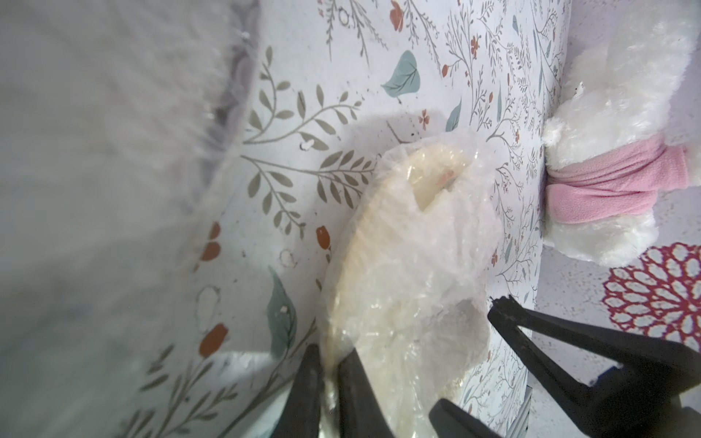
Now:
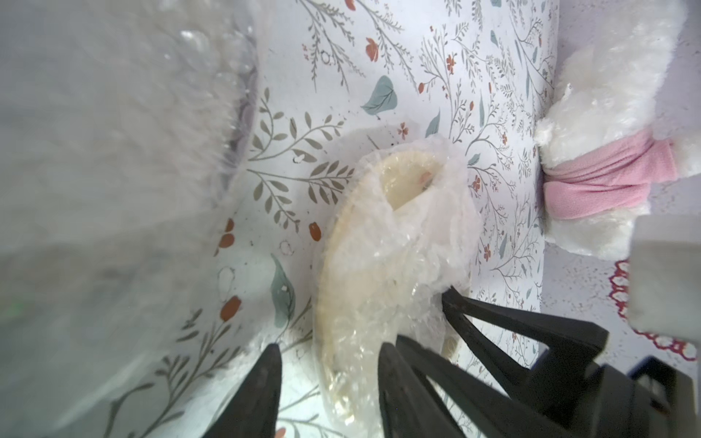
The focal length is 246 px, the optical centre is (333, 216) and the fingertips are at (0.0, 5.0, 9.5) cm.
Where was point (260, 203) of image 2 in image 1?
[256, 200]
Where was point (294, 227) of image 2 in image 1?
[299, 232]
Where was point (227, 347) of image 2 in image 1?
[207, 391]
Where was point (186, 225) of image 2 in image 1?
[146, 241]
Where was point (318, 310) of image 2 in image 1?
[325, 337]
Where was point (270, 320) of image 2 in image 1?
[265, 350]
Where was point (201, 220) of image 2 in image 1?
[167, 234]
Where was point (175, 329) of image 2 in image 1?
[137, 374]
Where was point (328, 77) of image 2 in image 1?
[345, 44]
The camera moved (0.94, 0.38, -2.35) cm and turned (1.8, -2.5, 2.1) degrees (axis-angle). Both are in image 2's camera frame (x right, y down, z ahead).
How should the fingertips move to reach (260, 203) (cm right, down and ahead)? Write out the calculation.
Match in image 1: (256, 200)
Lens distortion: small
With the camera's turn undone = (256, 200) rotated by (-1.8, 2.5, -2.1) degrees = (267, 210)
Disparity in x = 267 - 260 = 7 px, too small to triangulate
Depth: about 10.2 cm
Right of the camera = (x - centre x) * depth / focal length = (260 - 333) * 10.2 / 246 = -3.0 cm
Down from the camera = (y - centre y) * depth / focal length = (203 - 216) * 10.2 / 246 = -0.5 cm
Offset = (right, down, depth) - fingertips = (-3.0, -0.5, 10.2) - (0.0, 5.0, 9.5) = (-3.0, -5.5, 0.7) cm
Between the fingers? no
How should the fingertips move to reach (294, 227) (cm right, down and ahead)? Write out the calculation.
Match in image 1: (299, 232)
Lens distortion: small
With the camera's turn undone = (299, 232) rotated by (-1.8, 2.5, -2.1) degrees = (311, 241)
Disparity in x = 311 - 294 = 17 px
Pixels from centre = 311 - 333 = -22 px
Depth = (focal length * move right - pixels from centre * move ahead) / disparity = (246 * 0.94 - (-22) * (-2.35)) / 17 = (231.24 - 51.7) / 17 = 179.54 / 17 = 10.6 cm
Right of the camera = (x - centre x) * depth / focal length = (294 - 333) * 10.6 / 246 = -1.7 cm
Down from the camera = (y - centre y) * depth / focal length = (227 - 216) * 10.6 / 246 = 0.5 cm
Offset = (right, down, depth) - fingertips = (-1.7, 0.5, 10.6) - (0.0, 5.0, 9.5) = (-1.7, -4.5, 1.1) cm
Between the fingers? no
